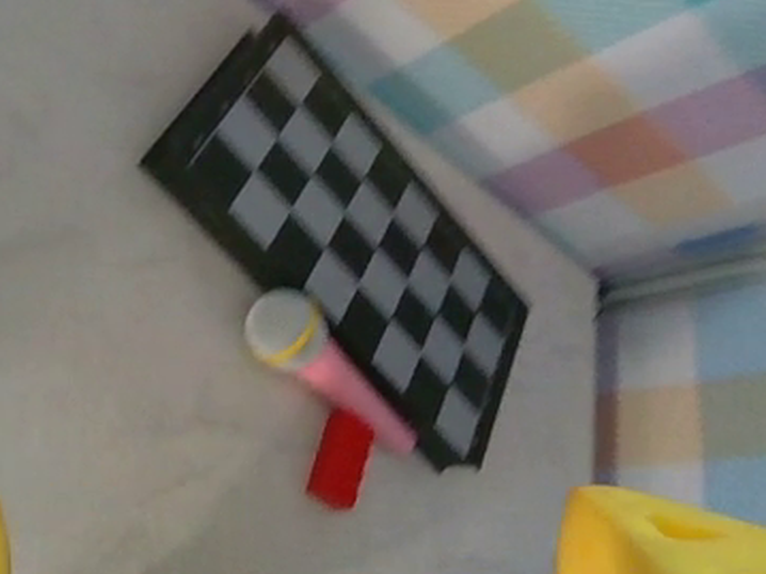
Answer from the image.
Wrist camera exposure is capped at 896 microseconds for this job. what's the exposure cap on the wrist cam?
The wrist camera exposure is capped at 896 microseconds.
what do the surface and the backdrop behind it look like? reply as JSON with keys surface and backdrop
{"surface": "pale grey-beige", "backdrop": "multicoloured pastel checks"}
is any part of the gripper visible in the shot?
yes, at the bottom edge
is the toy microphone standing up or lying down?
lying down
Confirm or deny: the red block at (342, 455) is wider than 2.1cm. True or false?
true
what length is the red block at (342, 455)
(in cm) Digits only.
6.6
